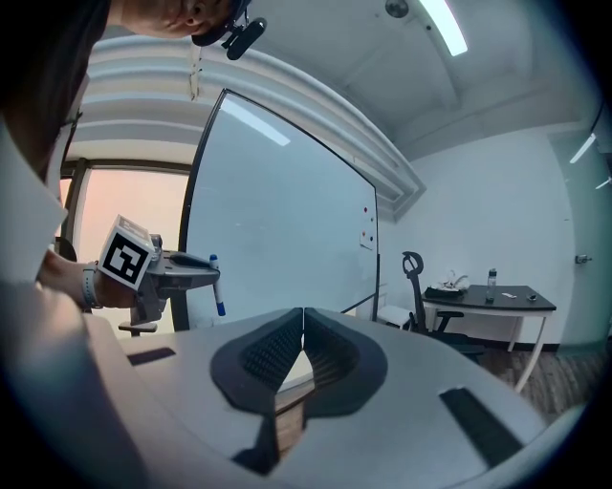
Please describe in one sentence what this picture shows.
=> A fisheye view from a gripper shows a person at the left operating another gripper device that holds a slender blue-and-white object, with a large whiteboard, a desk and a chair in the room behind.
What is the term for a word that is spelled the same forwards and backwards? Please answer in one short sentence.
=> Such a word is called a palindrome.
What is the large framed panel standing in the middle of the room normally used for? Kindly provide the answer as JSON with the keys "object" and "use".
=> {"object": "whiteboard", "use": "writing and drawing with erasable markers"}
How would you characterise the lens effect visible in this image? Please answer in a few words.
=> Strong fisheye distortion with dark corners.
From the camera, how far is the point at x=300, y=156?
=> 56.7 centimetres.
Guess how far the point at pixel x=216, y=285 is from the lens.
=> 24.3 centimetres.
